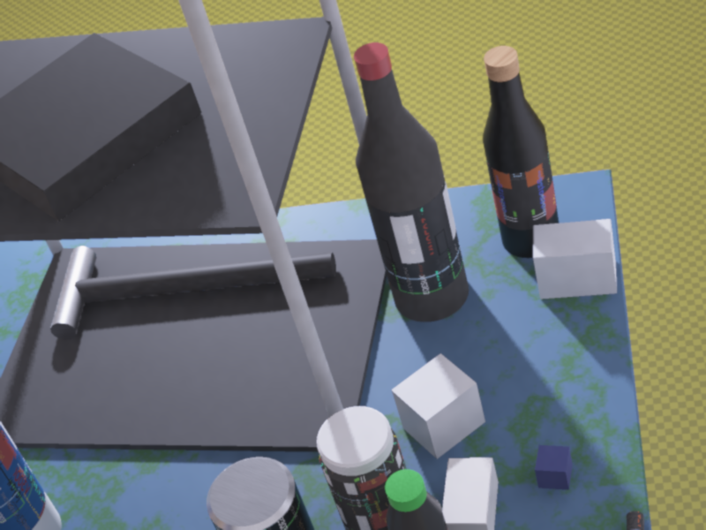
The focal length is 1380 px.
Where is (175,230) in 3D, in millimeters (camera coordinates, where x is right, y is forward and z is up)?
(-139, 1078, 27)

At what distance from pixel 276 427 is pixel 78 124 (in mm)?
342

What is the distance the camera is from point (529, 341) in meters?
1.304

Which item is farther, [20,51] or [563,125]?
[563,125]

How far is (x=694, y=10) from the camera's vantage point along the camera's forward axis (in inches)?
102.25

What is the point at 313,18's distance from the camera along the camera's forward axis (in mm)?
1237

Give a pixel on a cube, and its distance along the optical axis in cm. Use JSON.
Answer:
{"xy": [553, 467], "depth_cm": 116.7}

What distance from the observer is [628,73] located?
8.230 feet

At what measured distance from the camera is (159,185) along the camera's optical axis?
3.670ft

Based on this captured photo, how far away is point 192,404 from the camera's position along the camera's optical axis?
4.359ft

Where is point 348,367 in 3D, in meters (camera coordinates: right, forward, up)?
(-0.005, 1.319, -0.098)

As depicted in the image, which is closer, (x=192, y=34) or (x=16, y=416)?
(x=192, y=34)

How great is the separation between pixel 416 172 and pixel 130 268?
40.6 cm

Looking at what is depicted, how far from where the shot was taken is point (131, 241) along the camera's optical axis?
152.6 centimetres

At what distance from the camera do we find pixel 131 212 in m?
1.102

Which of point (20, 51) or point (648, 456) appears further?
point (648, 456)

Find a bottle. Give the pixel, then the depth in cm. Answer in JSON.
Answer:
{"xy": [407, 198], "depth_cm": 123.3}

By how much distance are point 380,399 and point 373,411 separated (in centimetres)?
18.3

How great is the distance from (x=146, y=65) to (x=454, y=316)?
390mm
